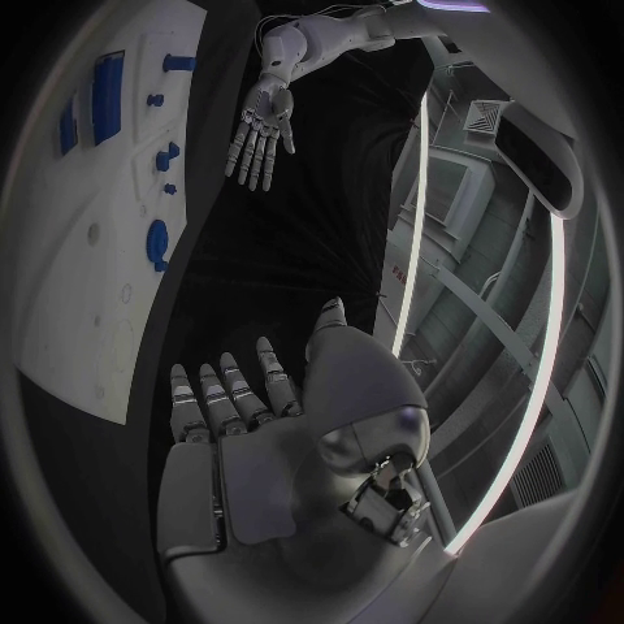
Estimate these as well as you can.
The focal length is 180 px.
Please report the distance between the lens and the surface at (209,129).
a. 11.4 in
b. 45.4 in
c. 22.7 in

a

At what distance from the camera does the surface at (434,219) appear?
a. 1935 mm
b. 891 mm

a

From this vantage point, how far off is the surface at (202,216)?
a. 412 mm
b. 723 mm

a

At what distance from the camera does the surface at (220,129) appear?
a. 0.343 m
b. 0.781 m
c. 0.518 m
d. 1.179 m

a

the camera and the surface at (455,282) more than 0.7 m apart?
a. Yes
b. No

a

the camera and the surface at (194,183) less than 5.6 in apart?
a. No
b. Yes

a

